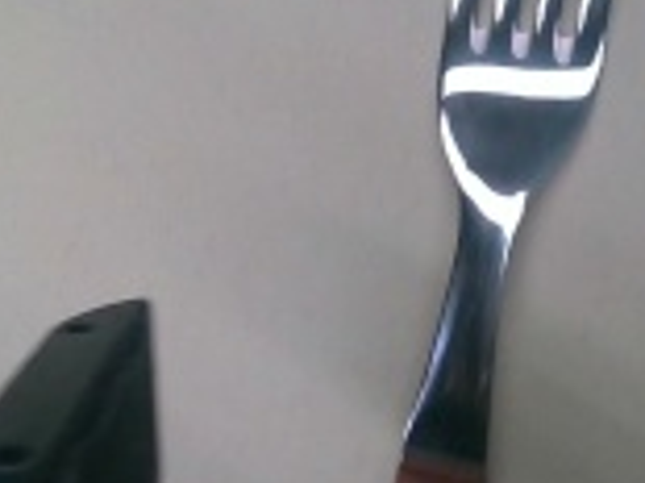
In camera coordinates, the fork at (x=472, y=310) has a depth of 5.7 inches.
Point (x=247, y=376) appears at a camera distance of 6.0 inches.
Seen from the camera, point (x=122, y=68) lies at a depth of 6.5 inches.
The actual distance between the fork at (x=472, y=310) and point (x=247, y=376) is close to 1.6 inches.
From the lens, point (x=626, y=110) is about 5.6 inches away.
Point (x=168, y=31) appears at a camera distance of 6.4 inches.
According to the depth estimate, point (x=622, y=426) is 5.4 inches from the camera.
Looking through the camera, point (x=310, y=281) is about 6.0 inches away.
